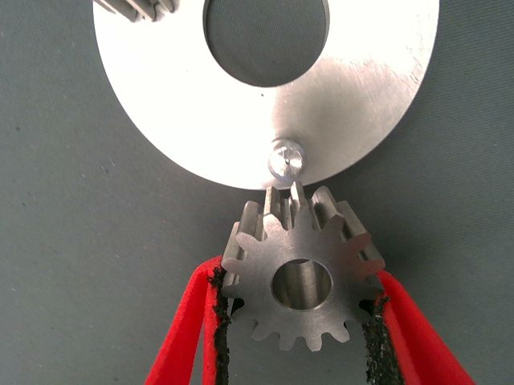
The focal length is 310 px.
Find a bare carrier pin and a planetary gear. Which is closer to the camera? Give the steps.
Bare carrier pin: pixel (286, 158), depth ≈ 12.7 cm
Planetary gear: pixel (301, 281), depth ≈ 8.8 cm
Depths: 8.8 < 12.7
Closer to the camera: planetary gear
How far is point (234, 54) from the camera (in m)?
0.13
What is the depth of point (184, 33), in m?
0.12
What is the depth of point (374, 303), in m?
0.08
